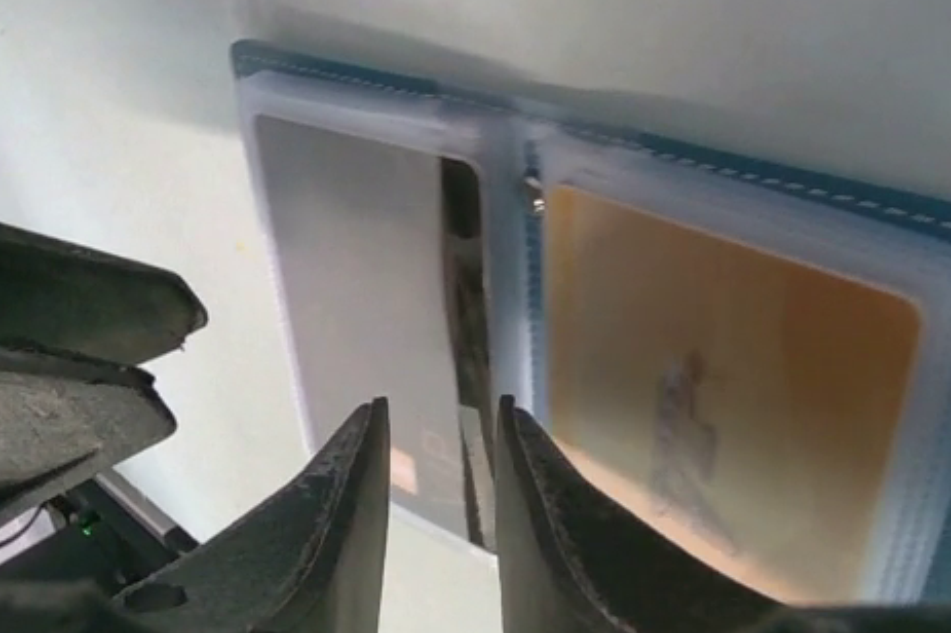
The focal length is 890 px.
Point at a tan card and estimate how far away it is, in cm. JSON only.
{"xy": [728, 356], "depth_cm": 11.7}
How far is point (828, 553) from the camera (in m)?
0.117
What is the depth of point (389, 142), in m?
0.152
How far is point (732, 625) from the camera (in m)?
0.064
